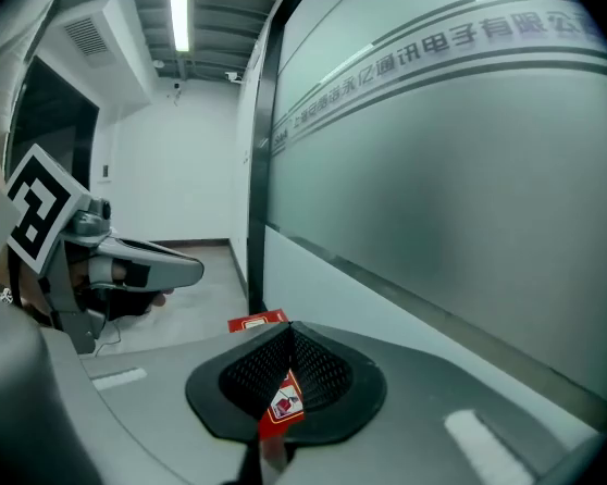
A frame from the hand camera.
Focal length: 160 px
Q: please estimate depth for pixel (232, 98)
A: About 248.3cm.
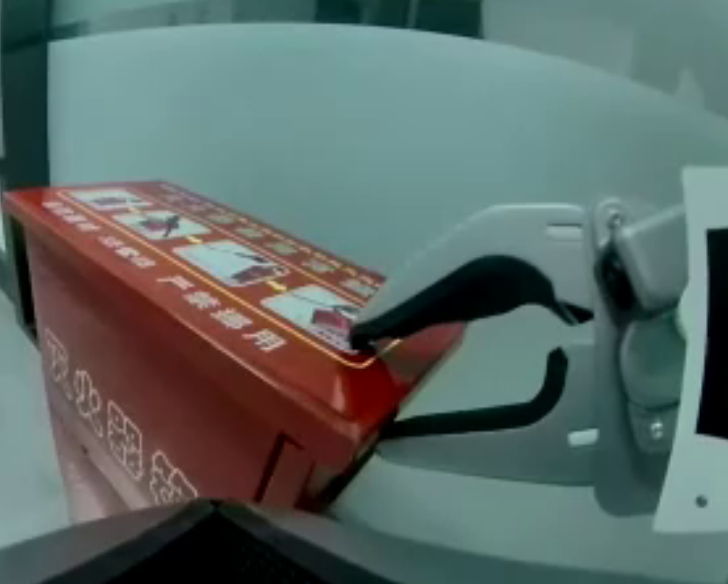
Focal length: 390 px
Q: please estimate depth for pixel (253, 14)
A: About 43.5cm.
